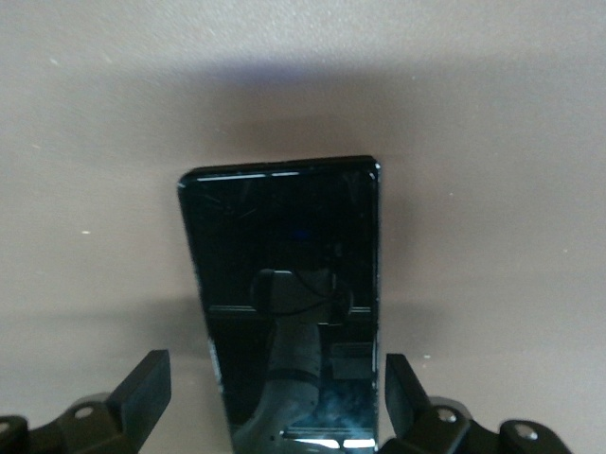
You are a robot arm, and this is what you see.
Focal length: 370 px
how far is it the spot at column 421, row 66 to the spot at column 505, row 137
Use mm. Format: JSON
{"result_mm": 39}
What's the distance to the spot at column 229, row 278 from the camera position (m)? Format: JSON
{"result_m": 0.134}
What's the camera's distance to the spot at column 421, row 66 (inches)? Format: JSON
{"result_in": 4.6}
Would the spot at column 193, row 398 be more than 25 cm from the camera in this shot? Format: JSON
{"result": false}
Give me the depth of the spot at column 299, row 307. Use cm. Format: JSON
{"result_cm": 13.7}
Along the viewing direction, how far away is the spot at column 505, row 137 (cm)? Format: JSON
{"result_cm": 12.7}
